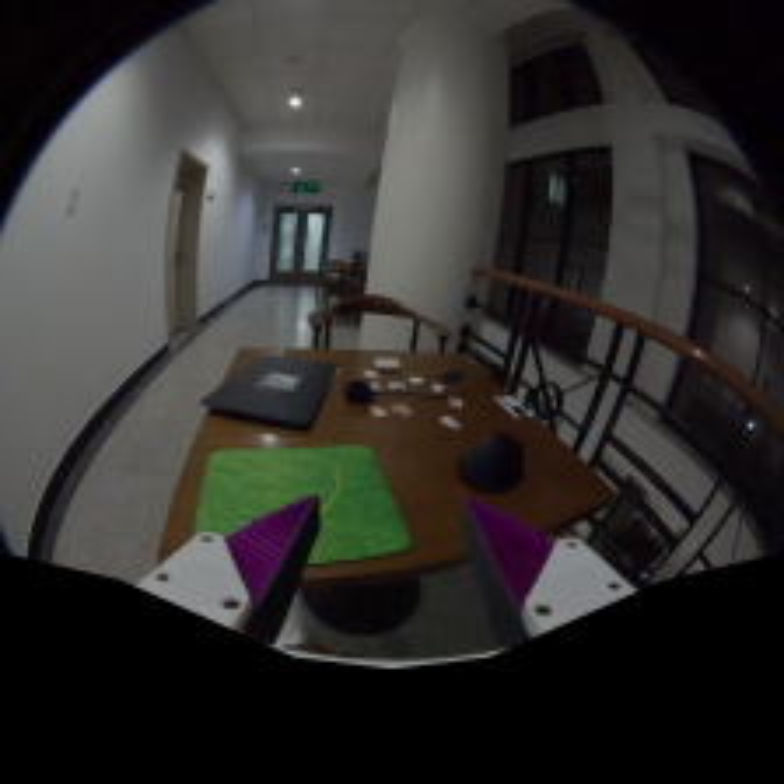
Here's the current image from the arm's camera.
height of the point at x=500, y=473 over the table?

It's 3.4 cm up.

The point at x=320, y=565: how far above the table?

It's 0.0 cm up.

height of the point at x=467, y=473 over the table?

Its height is 1.5 cm.

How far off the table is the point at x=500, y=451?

Its height is 6.5 cm.

